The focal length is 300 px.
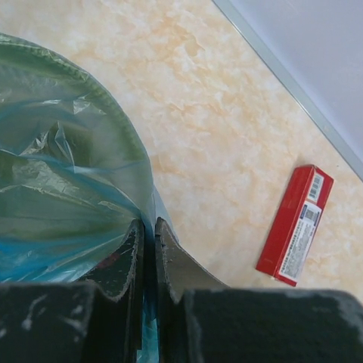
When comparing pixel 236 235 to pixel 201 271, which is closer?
pixel 201 271

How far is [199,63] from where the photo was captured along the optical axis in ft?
1.563

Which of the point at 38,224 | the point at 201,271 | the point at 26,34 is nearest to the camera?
the point at 201,271

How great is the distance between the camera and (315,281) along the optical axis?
0.527 metres

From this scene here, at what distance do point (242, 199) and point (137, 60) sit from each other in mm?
273

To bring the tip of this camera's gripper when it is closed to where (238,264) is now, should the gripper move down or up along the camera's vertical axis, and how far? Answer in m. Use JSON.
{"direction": "down", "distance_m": 0.114}

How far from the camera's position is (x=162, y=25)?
18.13 inches

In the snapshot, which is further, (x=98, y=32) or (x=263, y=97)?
(x=263, y=97)

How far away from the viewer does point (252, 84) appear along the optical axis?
503mm

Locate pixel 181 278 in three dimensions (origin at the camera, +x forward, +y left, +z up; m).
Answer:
(0.076, 0.000, -0.025)

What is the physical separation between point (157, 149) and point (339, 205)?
0.345m

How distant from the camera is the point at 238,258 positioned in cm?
48.5

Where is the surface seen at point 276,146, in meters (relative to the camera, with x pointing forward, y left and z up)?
(0.513, -0.159, 0.059)

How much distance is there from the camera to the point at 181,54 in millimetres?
468

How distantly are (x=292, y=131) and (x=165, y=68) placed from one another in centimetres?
24.2

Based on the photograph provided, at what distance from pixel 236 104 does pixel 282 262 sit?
25.8 cm

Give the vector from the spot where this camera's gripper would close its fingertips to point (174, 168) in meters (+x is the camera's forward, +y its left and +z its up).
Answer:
(0.310, -0.004, 0.042)

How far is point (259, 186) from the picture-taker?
19.69 inches

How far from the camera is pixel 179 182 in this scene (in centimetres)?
46.0

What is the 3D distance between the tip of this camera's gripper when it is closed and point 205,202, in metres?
0.328

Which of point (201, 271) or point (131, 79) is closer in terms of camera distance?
point (201, 271)

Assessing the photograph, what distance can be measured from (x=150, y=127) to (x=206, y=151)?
97 mm

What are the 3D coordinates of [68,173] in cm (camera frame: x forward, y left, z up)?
(20.4, 8.0, 0.6)

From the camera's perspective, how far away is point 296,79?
20.92 inches

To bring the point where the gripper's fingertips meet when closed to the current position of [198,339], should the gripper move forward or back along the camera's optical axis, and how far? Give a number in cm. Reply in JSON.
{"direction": "back", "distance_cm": 11.7}

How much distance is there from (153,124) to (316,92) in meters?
0.298

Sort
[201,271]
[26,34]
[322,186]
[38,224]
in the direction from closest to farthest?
1. [201,271]
2. [38,224]
3. [26,34]
4. [322,186]
